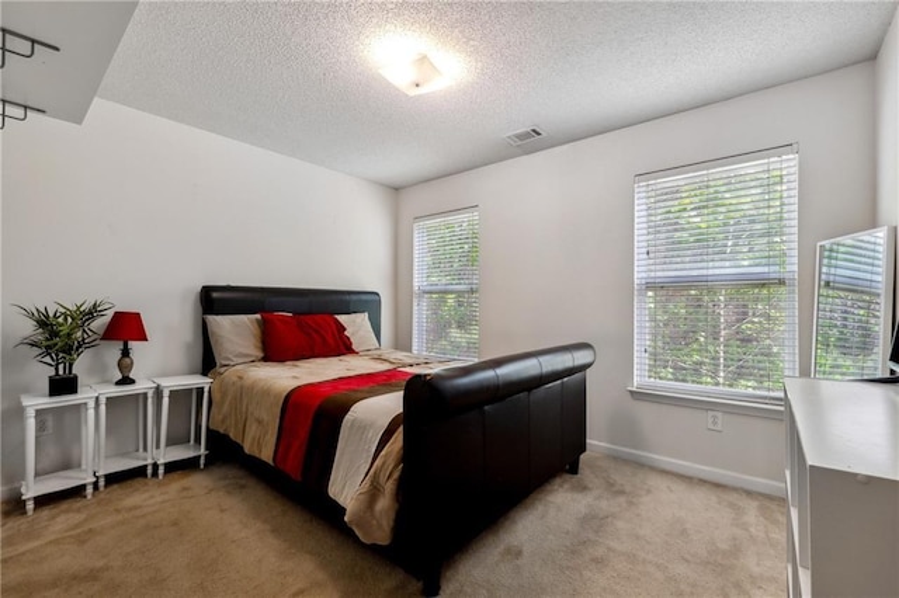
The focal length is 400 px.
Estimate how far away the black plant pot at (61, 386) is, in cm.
222.3
